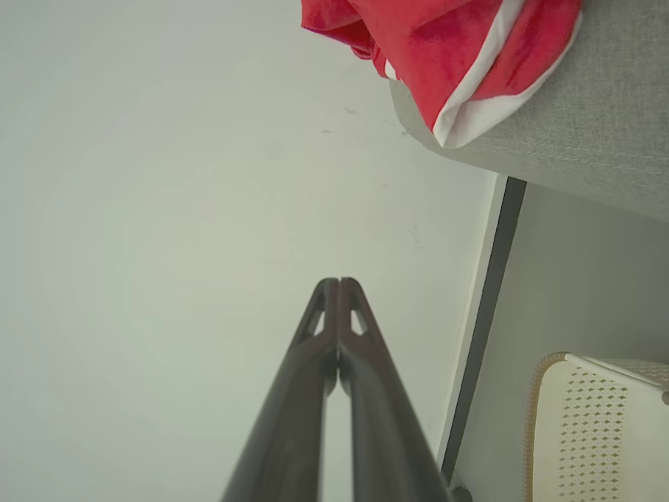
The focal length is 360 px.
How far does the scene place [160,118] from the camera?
1.847 ft

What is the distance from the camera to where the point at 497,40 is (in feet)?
0.520

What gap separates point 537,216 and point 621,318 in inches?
8.90

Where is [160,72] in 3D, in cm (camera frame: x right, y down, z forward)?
(-24.7, -25.3, 54.0)

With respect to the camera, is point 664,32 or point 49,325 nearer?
point 664,32

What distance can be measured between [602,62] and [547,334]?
22.90 inches

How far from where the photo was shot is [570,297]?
561 mm

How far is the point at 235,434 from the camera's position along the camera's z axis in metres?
0.811

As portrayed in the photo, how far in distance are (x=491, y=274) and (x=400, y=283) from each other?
18.5 centimetres

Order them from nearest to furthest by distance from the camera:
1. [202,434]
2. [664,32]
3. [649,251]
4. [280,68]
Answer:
[664,32]
[649,251]
[280,68]
[202,434]

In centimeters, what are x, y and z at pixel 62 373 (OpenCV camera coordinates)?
(-53.2, 23.9, 70.1)

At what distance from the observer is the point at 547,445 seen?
452mm

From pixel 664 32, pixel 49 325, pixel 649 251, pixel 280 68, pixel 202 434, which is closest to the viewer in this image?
pixel 664 32

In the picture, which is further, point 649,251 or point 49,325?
point 49,325

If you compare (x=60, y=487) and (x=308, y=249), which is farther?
(x=60, y=487)

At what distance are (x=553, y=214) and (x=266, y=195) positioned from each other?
48.4 cm

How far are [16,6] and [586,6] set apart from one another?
660mm

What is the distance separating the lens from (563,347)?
1.866 feet

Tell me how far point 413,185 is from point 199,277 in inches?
16.45

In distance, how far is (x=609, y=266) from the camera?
1.613 feet

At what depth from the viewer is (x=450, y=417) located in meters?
0.853

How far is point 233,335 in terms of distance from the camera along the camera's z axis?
717 millimetres

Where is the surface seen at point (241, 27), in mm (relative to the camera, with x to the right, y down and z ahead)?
(-130, -311, 529)
